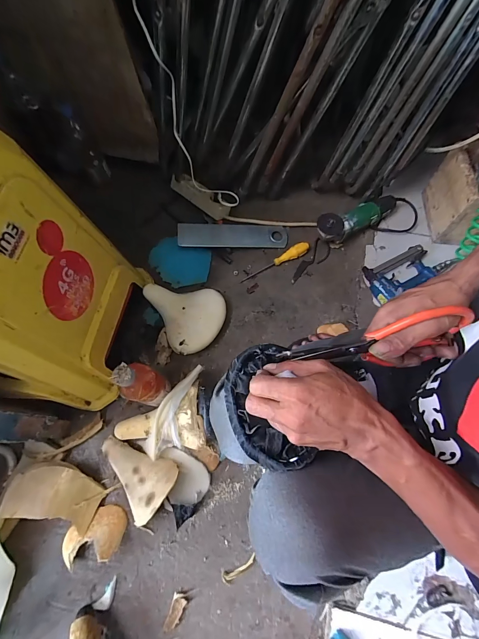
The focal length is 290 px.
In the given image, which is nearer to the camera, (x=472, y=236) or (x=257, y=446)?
(x=257, y=446)

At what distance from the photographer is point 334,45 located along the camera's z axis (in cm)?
55.3

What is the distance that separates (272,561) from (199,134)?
3.001 ft

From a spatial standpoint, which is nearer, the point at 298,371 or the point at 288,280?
the point at 298,371

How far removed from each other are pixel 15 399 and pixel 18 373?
14.4 cm

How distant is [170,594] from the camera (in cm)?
55.3

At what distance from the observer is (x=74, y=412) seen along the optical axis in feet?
2.174

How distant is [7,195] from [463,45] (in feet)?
2.728

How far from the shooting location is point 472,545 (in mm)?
270

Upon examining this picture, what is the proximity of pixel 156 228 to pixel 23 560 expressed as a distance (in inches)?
32.29

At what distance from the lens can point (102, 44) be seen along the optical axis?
611mm

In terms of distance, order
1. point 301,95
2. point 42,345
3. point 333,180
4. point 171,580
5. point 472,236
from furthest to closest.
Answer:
point 333,180 → point 472,236 → point 301,95 → point 171,580 → point 42,345

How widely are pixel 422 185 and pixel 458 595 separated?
102.1 cm

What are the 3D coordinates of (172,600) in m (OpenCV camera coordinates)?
(-0.124, 0.522, 0.548)

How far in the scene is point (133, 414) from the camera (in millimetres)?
667

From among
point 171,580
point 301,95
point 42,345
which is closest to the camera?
point 42,345

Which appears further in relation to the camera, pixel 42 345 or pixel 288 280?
pixel 288 280

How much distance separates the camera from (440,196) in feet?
2.680

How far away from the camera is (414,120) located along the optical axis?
692mm

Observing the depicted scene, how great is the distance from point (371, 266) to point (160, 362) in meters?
0.610

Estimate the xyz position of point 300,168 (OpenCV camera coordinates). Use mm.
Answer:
(241, -589, 1154)

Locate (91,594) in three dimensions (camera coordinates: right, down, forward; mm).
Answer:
(-277, 513, 552)

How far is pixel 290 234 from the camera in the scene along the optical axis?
0.885 metres
